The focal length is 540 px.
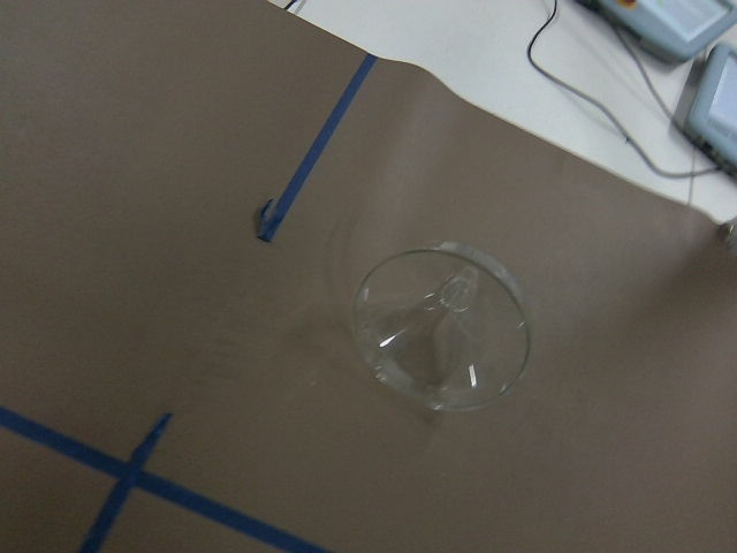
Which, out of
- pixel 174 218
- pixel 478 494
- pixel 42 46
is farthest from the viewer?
pixel 42 46

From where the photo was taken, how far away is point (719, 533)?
14.65 inches

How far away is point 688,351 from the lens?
1.412ft

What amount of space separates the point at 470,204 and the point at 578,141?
0.293m

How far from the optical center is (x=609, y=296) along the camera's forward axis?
0.436 metres

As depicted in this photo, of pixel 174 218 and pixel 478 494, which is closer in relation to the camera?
pixel 478 494

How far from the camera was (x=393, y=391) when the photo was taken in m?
0.362

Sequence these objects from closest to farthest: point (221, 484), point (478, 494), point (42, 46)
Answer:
point (221, 484)
point (478, 494)
point (42, 46)

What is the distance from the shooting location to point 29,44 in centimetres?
40.9

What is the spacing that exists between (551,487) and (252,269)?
25.2 centimetres

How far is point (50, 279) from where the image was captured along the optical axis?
13.45 inches

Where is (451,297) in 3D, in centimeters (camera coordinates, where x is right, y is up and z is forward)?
(6.2, -1.4, 40.2)

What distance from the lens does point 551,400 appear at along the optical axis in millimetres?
386

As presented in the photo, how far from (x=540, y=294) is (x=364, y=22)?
42.4 centimetres

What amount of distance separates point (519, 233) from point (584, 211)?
0.071 meters

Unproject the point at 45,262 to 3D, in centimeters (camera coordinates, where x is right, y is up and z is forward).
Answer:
(-20.9, 1.1, 34.5)

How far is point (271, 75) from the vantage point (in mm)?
450

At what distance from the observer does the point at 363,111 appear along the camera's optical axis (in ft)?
1.497

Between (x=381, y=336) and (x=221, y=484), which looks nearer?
(x=221, y=484)

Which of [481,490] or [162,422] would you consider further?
[481,490]

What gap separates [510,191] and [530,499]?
9.59 inches

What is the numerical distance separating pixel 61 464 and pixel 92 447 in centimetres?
1.8

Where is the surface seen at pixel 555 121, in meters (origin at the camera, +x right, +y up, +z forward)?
(0.229, 0.194, 0.658)
